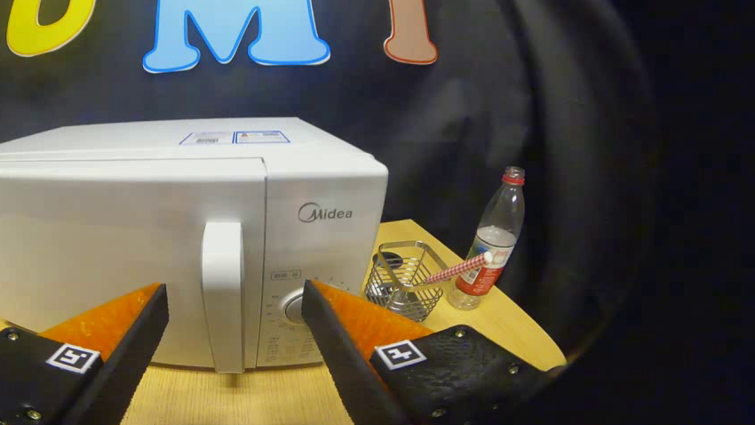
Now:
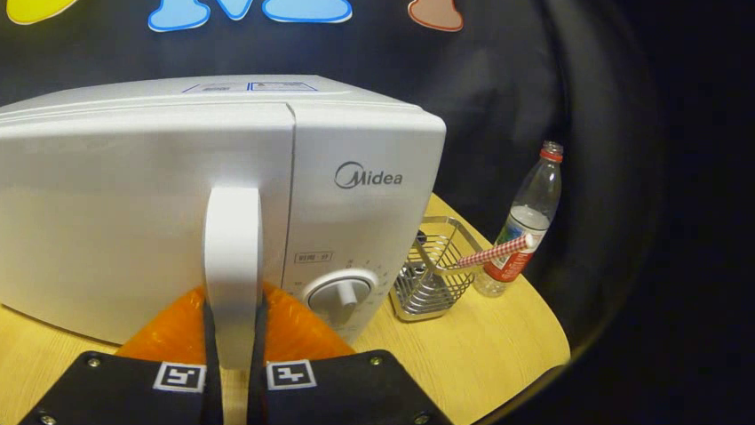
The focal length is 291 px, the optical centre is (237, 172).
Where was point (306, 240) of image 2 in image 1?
[279, 262]
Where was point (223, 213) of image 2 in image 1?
[214, 240]
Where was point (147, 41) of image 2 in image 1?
[142, 80]
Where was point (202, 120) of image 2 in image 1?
[198, 173]
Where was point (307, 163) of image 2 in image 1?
[277, 203]
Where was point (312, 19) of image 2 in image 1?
[293, 61]
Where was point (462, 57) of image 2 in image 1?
[436, 88]
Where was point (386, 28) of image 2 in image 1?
[364, 64]
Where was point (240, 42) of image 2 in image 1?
[228, 82]
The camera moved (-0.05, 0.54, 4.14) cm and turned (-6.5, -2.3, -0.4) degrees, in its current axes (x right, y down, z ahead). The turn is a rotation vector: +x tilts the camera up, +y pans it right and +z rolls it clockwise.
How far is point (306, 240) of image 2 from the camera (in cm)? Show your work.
In image 1: (279, 262)
Lens distortion: too large to triangulate
Depth by eye ≈ 12.3 cm
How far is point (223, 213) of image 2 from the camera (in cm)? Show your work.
In image 1: (214, 240)
Lens distortion: too large to triangulate
Depth by eye ≈ 10.5 cm
